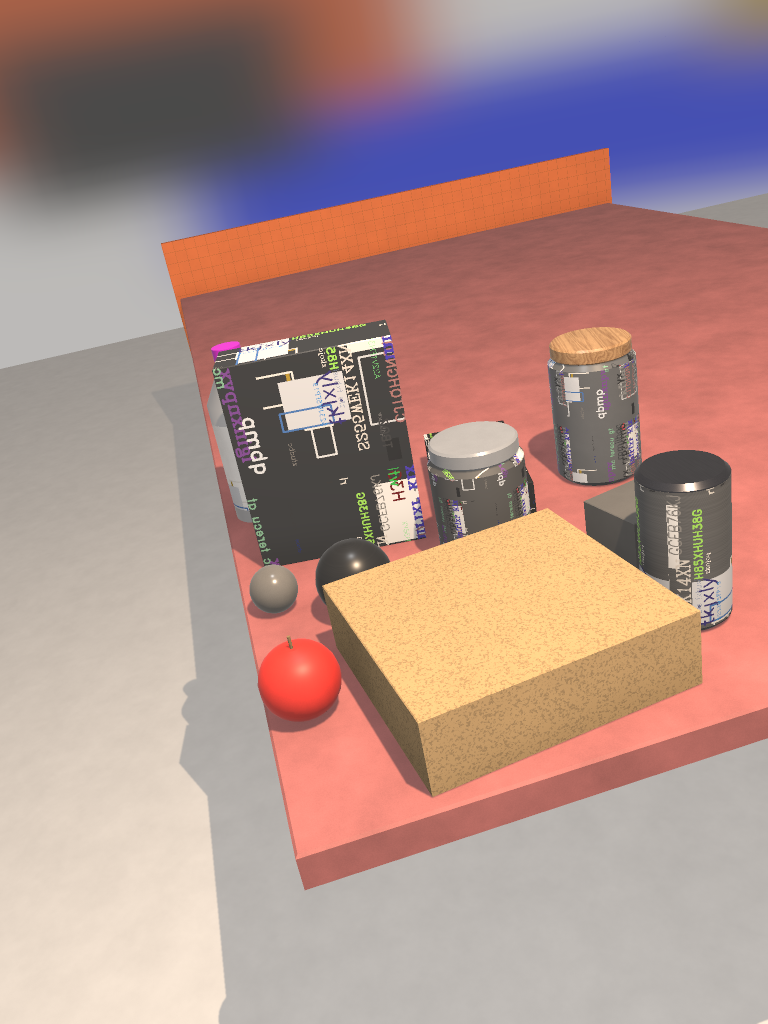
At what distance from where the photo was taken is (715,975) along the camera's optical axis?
109.0 centimetres

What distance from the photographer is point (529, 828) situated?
1348 millimetres

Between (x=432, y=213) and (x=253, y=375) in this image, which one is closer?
(x=253, y=375)

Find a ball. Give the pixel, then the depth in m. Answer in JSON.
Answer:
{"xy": [273, 589], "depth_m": 0.766}

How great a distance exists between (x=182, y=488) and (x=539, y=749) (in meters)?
2.403

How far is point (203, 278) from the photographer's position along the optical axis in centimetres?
227.9

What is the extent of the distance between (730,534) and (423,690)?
256mm

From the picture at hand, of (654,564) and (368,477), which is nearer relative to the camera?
(654,564)

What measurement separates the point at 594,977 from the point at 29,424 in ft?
11.104

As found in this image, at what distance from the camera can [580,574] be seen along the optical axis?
64.7 cm

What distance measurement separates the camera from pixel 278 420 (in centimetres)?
80.8

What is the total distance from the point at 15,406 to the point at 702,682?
4.071 meters

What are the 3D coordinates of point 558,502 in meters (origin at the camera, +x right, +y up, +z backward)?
(0.174, 0.009, -0.889)

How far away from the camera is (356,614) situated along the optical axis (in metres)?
0.652

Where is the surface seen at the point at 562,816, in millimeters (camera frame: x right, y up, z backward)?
(272, -463, -1358)

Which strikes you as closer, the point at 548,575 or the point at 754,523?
the point at 548,575

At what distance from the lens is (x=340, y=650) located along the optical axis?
0.712m

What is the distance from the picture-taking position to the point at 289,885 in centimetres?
133.1

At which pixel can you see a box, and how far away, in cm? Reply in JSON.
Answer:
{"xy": [509, 644], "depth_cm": 58.5}
